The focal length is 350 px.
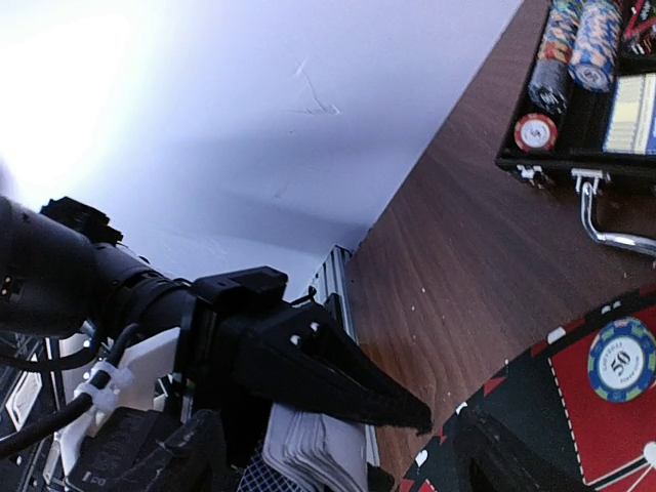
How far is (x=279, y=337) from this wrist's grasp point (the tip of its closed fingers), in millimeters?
41

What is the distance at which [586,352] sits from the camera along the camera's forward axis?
166 mm

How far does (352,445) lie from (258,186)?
511mm

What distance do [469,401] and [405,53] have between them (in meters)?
0.471

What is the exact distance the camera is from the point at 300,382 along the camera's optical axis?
0.113 meters

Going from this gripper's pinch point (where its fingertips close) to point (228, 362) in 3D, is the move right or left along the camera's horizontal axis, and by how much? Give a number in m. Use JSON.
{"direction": "left", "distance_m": 0.040}

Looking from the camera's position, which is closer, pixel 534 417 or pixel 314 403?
pixel 314 403

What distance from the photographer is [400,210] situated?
0.477 meters

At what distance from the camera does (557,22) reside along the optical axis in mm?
227

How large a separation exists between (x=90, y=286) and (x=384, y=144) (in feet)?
1.616

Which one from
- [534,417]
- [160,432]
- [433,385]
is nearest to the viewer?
[160,432]

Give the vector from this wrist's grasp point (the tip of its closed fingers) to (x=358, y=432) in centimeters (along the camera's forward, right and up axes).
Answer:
(2.3, 0.8, -1.5)

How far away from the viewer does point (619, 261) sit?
0.168m

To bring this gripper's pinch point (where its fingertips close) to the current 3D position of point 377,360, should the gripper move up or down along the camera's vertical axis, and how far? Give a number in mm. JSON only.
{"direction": "down", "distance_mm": 79}

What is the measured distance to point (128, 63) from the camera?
430 mm

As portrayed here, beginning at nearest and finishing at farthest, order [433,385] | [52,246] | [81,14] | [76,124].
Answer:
1. [52,246]
2. [433,385]
3. [81,14]
4. [76,124]

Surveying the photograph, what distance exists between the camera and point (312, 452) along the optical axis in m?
0.093

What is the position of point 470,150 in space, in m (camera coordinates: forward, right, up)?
(0.373, 0.160, 0.108)

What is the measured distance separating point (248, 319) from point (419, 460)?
0.735 feet

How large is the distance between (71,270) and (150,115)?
0.457m

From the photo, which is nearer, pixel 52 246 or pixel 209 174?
pixel 52 246

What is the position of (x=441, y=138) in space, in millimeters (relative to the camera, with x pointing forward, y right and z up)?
(448, 149, 143)

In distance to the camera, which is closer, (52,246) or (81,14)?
(52,246)

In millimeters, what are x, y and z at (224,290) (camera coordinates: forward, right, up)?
(124, -40, -18)

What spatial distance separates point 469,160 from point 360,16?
0.273 metres

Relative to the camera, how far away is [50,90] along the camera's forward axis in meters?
0.419

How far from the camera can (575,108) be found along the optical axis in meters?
0.222
